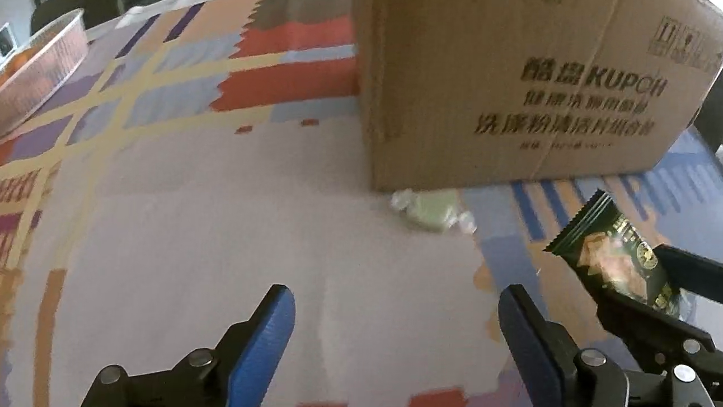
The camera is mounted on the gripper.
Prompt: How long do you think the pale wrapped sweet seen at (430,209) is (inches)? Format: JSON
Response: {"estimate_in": 1.8}

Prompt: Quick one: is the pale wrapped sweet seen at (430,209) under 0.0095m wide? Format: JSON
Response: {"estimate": false}

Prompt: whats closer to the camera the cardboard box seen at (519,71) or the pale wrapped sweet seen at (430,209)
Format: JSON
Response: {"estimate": "cardboard box"}

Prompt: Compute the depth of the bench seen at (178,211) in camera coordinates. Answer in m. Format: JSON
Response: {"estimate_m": 0.188}

